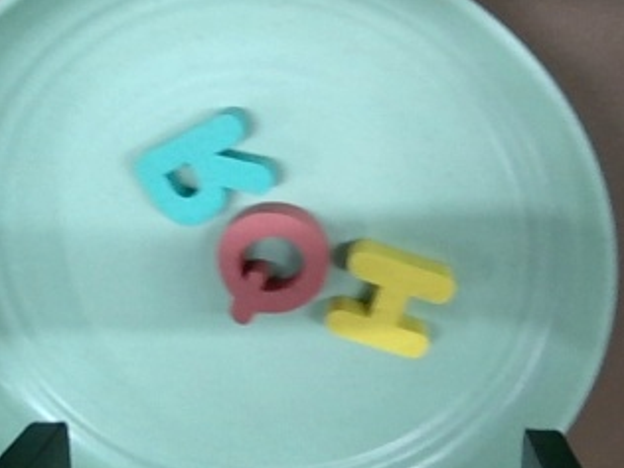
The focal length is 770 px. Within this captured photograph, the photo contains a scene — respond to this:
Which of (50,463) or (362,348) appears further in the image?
(362,348)

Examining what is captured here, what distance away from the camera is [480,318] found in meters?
0.233

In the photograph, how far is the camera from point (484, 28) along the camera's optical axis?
0.177 m

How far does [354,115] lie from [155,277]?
0.080 m

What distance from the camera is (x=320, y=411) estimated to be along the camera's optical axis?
0.253m

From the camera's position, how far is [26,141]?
0.719ft

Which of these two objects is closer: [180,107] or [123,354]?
[180,107]

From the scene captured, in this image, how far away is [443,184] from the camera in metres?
0.217

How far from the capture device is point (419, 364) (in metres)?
0.243

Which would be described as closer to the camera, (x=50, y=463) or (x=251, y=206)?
(x=50, y=463)

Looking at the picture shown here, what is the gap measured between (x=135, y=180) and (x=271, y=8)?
0.214 ft

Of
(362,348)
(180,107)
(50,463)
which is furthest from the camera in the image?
(362,348)

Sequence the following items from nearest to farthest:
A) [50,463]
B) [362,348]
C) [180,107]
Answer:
[50,463]
[180,107]
[362,348]

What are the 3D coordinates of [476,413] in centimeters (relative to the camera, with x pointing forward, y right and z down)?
(24.1, 5.2, 5.6)

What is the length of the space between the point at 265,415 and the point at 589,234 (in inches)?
4.71

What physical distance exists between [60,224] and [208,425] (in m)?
0.082

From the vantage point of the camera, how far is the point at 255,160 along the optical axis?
0.214 metres

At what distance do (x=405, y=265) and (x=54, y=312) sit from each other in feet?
0.361

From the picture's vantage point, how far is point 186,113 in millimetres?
215

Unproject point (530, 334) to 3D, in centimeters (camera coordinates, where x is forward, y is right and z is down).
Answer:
(22.7, 6.5, 3.0)

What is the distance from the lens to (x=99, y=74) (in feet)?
0.689

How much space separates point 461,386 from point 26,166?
0.480 feet

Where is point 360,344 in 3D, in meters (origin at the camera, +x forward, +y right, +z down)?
(0.242, 0.015, 0.034)
